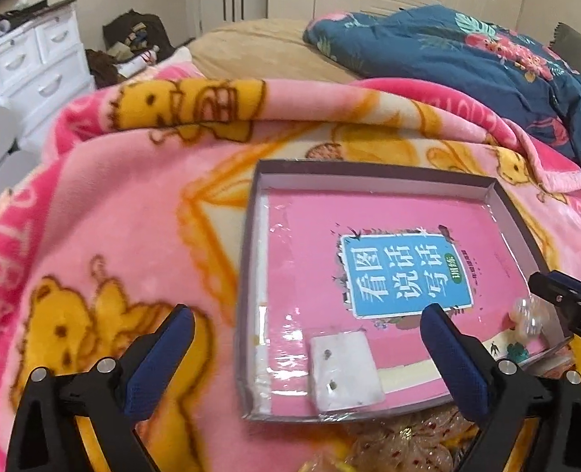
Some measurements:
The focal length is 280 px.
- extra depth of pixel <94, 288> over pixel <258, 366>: 3.0 centimetres
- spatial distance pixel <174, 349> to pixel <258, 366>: 10.6 centimetres
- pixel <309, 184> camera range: 29.1 centimetres
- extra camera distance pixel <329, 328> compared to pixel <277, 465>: 6.3 centimetres
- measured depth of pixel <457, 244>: 25.8 centimetres
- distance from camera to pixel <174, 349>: 9.1 centimetres
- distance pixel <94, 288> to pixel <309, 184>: 24.5 centimetres
